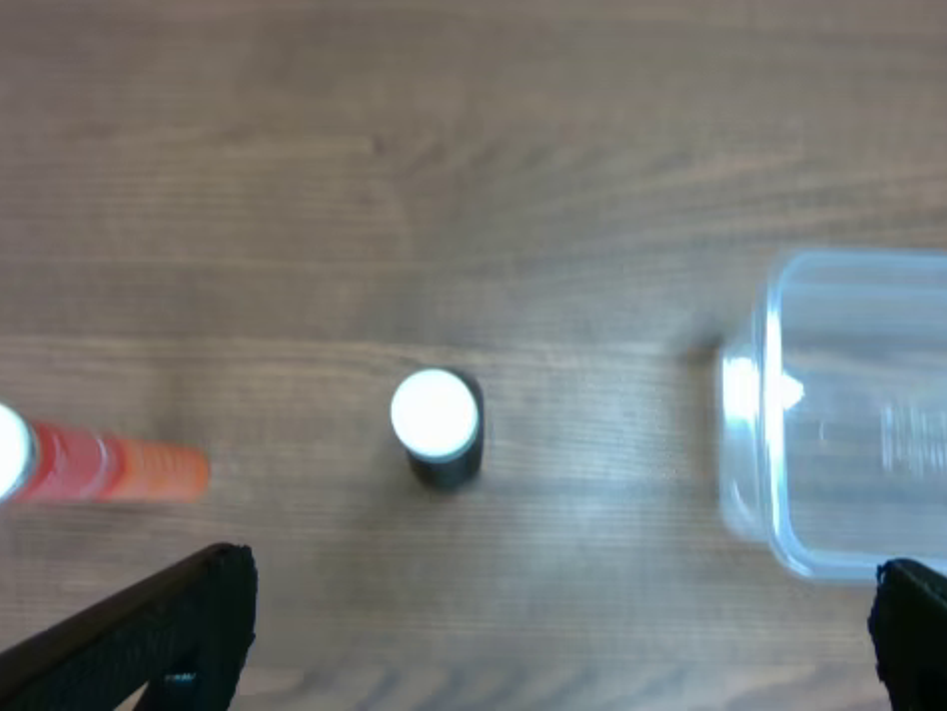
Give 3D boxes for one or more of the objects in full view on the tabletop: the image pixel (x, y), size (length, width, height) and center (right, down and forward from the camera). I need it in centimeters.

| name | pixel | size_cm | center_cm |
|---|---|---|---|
| black bottle with white cap | [438, 416] | [3.9, 3.2, 11.1] | [-0.8, 3.7, 28.6] |

